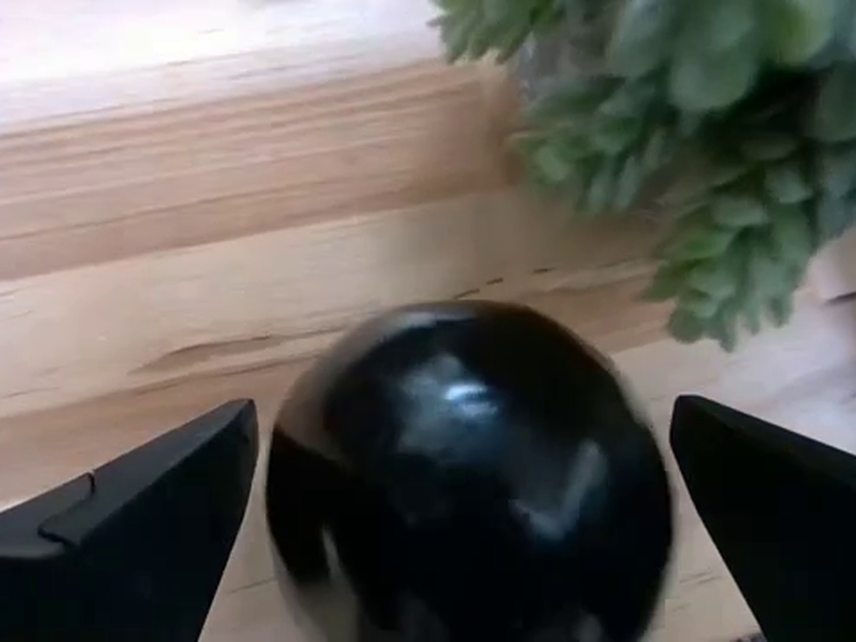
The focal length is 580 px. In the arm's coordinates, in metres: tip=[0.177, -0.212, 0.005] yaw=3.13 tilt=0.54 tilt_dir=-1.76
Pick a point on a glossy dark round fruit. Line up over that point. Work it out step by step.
Glossy dark round fruit: at (471, 471)
Where the gripper would land: (475, 419)
Gap right in the image ≈ -0.007 m
Gap up in the image ≈ -0.007 m
Image right, in the arm's axes = (cos(yaw), sin(yaw)) = (cos(3.13), sin(3.13)) = (-1.000, 0.012)
Image up, in the arm's axes = (-sin(yaw), cos(yaw)) = (-0.012, -1.000)
Move = gap right · image right + gap up · image up = -0.007 · (-1.000, 0.012) + (-0.007) · (-0.012, -1.000) = (0.007, 0.007) m
Target = tip + move = (0.177, -0.212) + (0.007, 0.007) = (0.184, -0.205) m
Length of the move = √(0.007² + 0.007²) = 0.010 m
Lined up already (within 0.02 m)? 0.010 < 0.02, so yes
